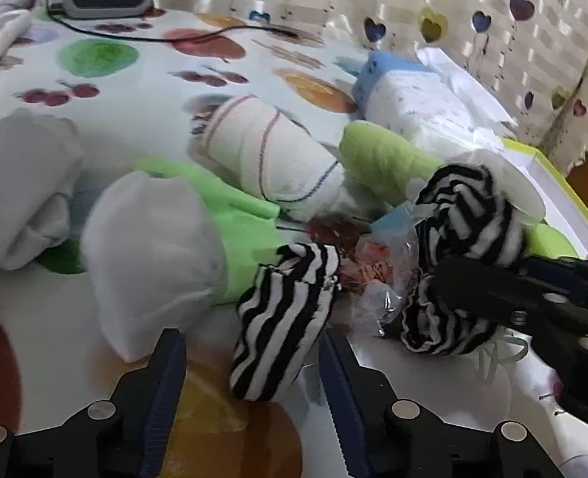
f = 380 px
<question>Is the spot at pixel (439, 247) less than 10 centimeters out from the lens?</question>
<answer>no</answer>
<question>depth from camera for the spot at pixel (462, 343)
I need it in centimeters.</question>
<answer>about 14.5 centimeters</answer>
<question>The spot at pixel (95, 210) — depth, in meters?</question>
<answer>about 0.112 meters</answer>
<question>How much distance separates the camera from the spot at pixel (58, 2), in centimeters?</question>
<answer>about 35.5 centimeters</answer>
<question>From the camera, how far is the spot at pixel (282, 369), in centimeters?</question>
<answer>about 12.7 centimeters</answer>
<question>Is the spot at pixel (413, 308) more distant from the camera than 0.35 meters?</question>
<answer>no</answer>
